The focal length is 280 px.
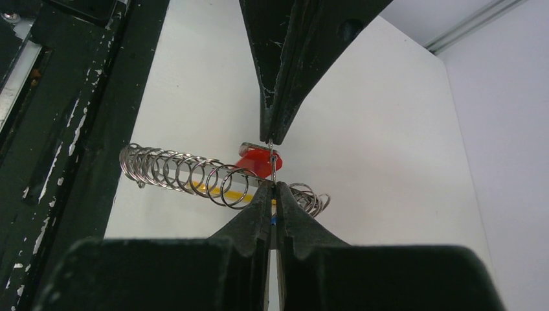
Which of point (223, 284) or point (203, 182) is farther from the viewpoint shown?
point (203, 182)

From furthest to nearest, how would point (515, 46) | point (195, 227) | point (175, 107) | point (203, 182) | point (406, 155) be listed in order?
1. point (515, 46)
2. point (406, 155)
3. point (175, 107)
4. point (195, 227)
5. point (203, 182)

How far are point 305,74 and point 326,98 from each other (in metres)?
0.35

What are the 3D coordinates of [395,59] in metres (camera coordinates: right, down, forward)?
(0.263, -0.214, 0.617)

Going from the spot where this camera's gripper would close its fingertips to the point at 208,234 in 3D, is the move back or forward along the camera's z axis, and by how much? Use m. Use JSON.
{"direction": "forward", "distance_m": 0.130}

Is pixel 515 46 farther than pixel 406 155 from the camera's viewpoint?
Yes

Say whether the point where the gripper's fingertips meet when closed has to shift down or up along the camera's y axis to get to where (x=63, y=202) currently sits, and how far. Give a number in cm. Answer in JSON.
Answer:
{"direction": "down", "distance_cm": 2.2}

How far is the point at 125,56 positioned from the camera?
29.6 cm

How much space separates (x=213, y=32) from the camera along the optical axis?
1.198ft

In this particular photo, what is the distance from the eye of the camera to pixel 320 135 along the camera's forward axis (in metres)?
0.41

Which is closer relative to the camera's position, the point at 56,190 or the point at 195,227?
the point at 56,190

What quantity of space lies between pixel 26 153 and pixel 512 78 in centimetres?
84.5

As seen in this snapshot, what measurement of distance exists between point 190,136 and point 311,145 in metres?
0.17

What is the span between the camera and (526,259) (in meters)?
0.53

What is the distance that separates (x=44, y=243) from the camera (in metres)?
0.21

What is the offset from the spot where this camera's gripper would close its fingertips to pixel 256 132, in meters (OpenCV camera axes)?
(-0.024, -0.046, 0.202)

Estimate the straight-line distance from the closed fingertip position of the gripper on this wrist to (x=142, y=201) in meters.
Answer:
0.17

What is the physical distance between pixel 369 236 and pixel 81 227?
34.7cm

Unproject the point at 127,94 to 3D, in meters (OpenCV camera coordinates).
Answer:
(-0.154, -0.063, 0.284)

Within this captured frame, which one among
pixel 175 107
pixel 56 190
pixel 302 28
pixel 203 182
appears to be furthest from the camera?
pixel 175 107

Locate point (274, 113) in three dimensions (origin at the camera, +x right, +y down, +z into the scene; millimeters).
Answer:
(-1, -19, 128)

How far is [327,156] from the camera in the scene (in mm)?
406

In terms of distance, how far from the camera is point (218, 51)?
1.179 feet

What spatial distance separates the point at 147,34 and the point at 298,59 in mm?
284

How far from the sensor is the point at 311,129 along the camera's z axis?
1.331ft

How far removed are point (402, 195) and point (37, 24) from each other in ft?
1.71

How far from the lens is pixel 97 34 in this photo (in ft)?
0.92
